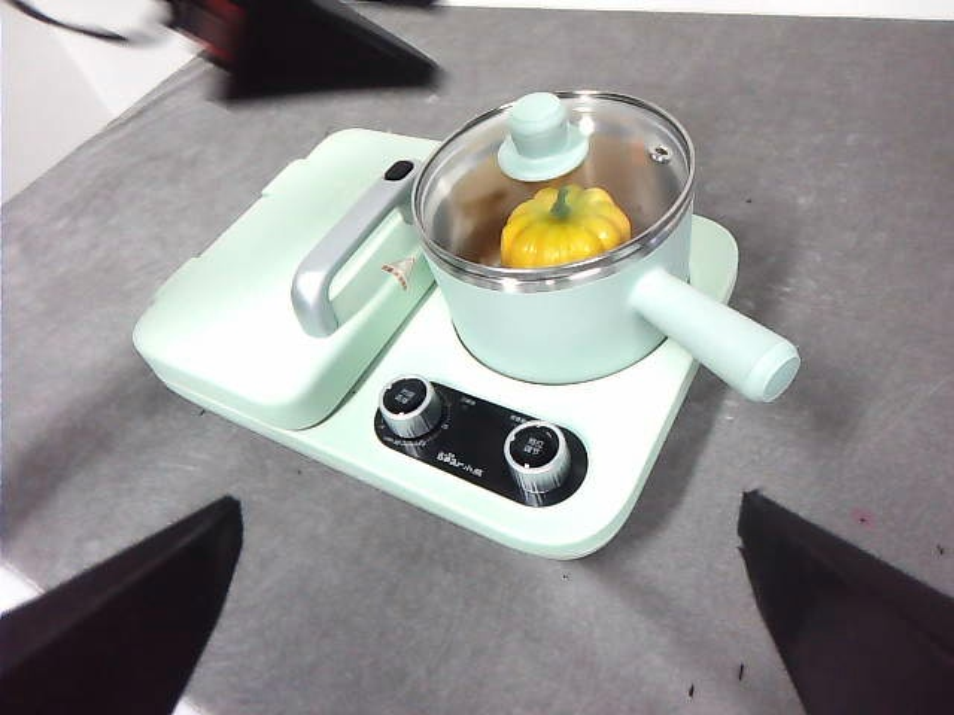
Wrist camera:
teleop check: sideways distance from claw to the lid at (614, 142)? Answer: right: 0.072m
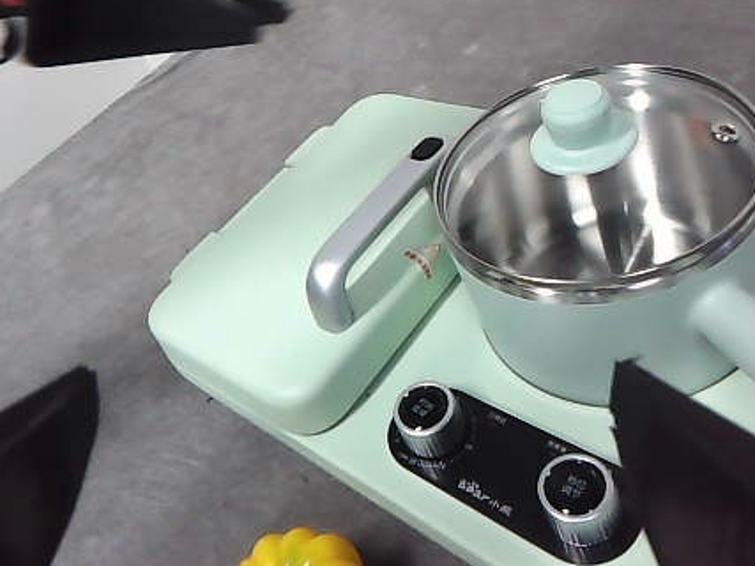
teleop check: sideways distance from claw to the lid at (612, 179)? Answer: right: 0.119m
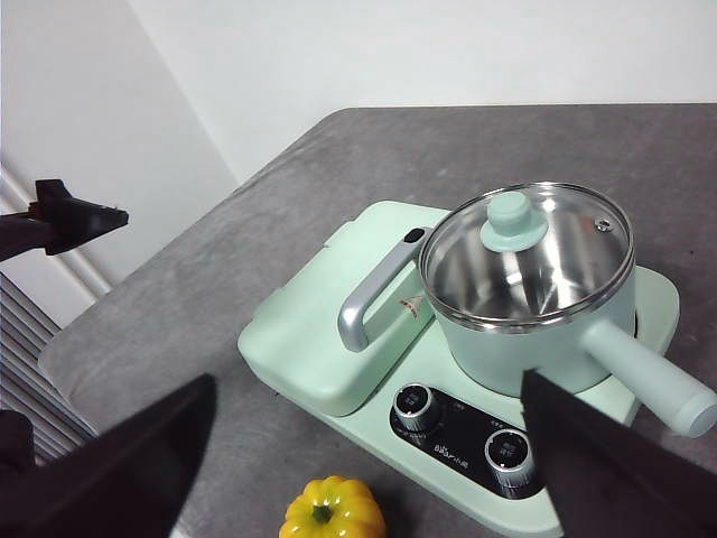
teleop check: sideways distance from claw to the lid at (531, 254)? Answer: right: 0.117m
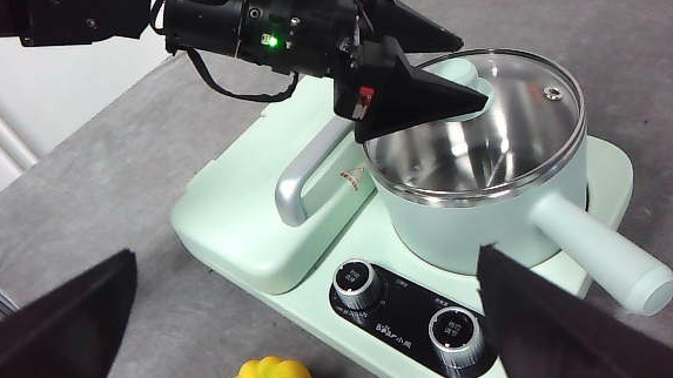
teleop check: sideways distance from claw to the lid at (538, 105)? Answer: right: 0.167m
